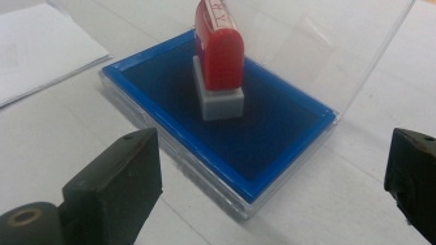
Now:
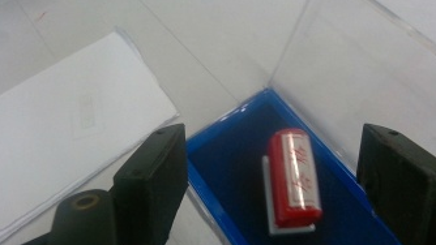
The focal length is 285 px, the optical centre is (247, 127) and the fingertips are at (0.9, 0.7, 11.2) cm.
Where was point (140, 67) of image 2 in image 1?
[70, 25]
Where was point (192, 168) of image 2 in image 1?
[124, 79]
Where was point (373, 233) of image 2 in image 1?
[297, 112]
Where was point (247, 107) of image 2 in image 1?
[174, 41]
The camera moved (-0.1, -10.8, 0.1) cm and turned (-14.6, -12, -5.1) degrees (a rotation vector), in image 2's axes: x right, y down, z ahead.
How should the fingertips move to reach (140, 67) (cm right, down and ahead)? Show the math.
Same point in image 1: (70, 25)
Lens distortion: small
Corrected for the turn = (70, 25) rotated by (14.6, 12, 5.1) degrees = (140, -65)
Shift in y = -65 - 67 = -132 px
Pixels from centre = -65 - 127 = -192 px
Depth = (focal length × move down - pixels from centre × move ahead) / shift = (285 × (-10.8) - (-192) × 0.1) / (-132) = (-3078 - (-19.2)) / (-132) = -3058.8 / (-132) = 23.2 cm
Right of the camera = (x - centre x) × depth / focal length = (140 - 247) × 23.2 / 285 = -8.7 cm
Down from the camera = (y - centre y) × depth / focal length = (67 - 127) × 23.2 / 285 = -4.9 cm
From the fingertips = (right, down, depth) - fingertips = (-8.7, -4.9, 23.2) - (0.9, 0.7, 11.2) = (-9.6, -5.6, 12.0) cm
Between the fingers? no
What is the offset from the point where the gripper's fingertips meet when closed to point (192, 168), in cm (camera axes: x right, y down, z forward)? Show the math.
Same point in image 1: (124, 79)
Lens distortion: small
Corrected for the turn = (124, 79) rotated by (14.6, 12, 5.1) degrees = (191, -4)
Shift in y = -4 - 168 = -172 px
Pixels from centre = -4 - 127 = -131 px
Depth = (focal length × move down - pixels from centre × move ahead) / shift = (285 × (-10.8) - (-131) × 0.1) / (-172) = (-3078 - (-13.1)) / (-172) = -3064.9 / (-172) = 17.8 cm
Right of the camera = (x - centre x) × depth / focal length = (192 - 247) × 17.8 / 285 = -3.4 cm
Down from the camera = (y - centre y) × depth / focal length = (168 - 127) × 17.8 / 285 = 2.6 cm
From the fingertips = (right, down, depth) - fingertips = (-3.4, 2.6, 17.8) - (0.9, 0.7, 11.2) = (-4.3, 1.9, 6.6) cm
Between the fingers? no
